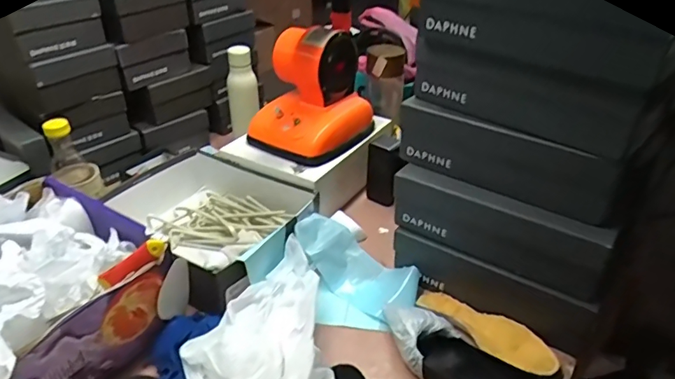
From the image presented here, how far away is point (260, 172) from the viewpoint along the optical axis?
89.6 cm

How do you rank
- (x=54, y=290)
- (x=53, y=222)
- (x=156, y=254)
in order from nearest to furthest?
(x=54, y=290)
(x=156, y=254)
(x=53, y=222)

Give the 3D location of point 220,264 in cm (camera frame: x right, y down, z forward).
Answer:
(-16.3, 10.6, 70.3)

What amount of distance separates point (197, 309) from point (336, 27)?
55.2 cm

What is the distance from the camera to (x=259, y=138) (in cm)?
93.7

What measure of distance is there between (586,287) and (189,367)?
520 millimetres

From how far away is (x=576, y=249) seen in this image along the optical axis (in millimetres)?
635

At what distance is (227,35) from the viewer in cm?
113.1

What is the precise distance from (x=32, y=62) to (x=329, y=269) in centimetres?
62.1

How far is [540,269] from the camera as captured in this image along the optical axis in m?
0.672

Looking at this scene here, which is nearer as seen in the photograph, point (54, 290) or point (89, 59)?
point (54, 290)

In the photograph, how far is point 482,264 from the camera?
0.715 meters

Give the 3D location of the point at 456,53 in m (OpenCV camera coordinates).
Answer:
(0.149, -0.172, 0.632)

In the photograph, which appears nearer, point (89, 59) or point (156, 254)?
point (156, 254)

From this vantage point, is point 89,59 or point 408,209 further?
point 89,59

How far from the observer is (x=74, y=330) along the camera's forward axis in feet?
1.891

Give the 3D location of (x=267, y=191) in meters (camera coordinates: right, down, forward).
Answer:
(-0.143, 0.005, 1.022)

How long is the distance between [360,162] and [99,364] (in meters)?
0.551

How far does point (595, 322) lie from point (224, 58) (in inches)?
34.41

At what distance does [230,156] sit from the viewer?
932mm

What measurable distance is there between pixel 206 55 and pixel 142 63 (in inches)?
5.97

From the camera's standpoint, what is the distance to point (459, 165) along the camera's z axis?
0.710 m

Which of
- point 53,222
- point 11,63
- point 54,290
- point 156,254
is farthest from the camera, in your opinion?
point 11,63
